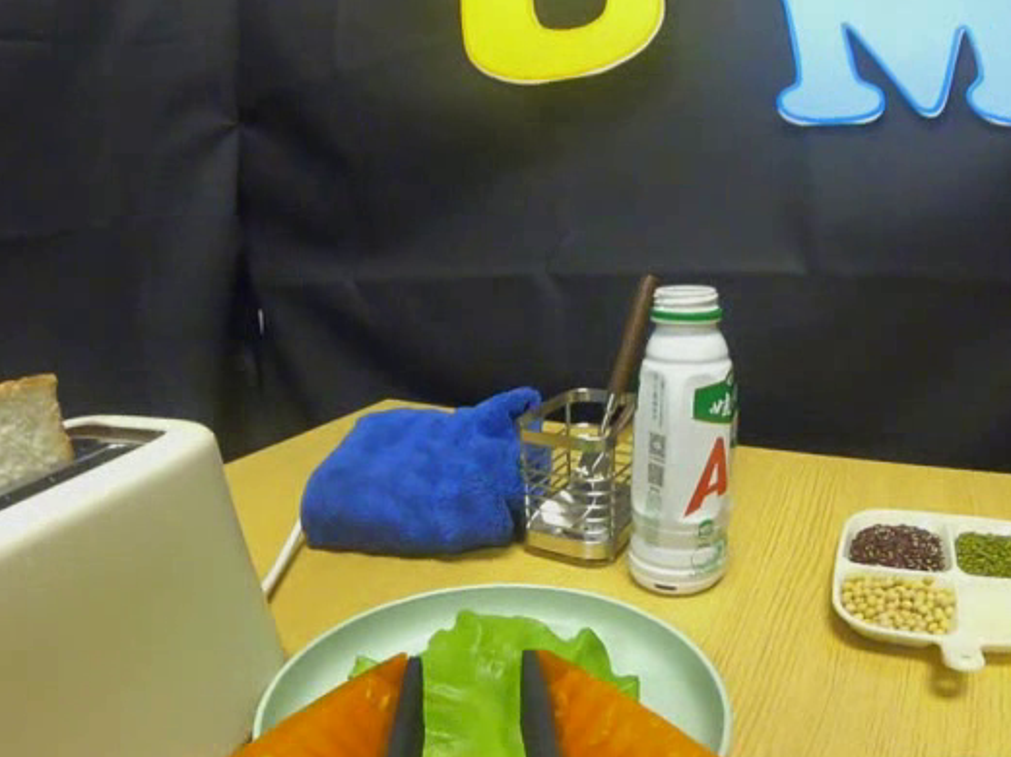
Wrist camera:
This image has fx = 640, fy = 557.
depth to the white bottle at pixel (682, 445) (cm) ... 34.3
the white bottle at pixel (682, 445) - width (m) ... 0.060
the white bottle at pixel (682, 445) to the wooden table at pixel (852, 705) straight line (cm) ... 19.0
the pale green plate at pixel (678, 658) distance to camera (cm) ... 26.9
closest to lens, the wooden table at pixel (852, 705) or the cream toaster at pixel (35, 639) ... cream toaster
